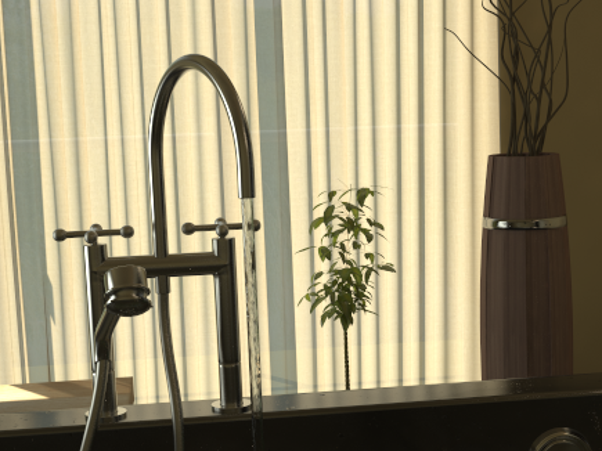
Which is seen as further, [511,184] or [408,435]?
[511,184]

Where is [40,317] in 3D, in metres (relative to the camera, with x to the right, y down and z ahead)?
(-0.78, 0.28, 3.72)

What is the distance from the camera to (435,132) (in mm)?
3777

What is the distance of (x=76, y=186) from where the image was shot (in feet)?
12.1

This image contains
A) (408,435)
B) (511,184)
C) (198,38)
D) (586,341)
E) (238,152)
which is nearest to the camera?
(238,152)

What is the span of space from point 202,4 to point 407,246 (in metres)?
0.96

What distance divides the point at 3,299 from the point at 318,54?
1.20 m

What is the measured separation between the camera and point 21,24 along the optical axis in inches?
143

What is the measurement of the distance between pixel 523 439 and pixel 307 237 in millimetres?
2190

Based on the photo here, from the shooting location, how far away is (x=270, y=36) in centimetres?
370

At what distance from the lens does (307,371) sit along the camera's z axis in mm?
3827

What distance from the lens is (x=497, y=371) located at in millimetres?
3128

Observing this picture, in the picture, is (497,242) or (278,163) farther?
(278,163)

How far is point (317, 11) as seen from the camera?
146 inches

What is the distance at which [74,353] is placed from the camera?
12.2 feet

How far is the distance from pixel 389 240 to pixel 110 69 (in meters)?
0.99

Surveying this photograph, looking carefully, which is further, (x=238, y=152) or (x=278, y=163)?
(x=278, y=163)

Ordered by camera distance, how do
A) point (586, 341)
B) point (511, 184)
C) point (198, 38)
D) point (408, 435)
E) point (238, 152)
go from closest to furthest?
1. point (238, 152)
2. point (408, 435)
3. point (511, 184)
4. point (198, 38)
5. point (586, 341)

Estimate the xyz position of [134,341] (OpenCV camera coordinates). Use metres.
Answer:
(-0.50, 0.35, 3.74)

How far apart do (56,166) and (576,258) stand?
64.7 inches

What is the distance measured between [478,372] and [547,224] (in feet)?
3.08

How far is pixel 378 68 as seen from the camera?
372 centimetres

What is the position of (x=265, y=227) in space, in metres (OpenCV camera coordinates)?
(-0.11, 0.01, 3.76)
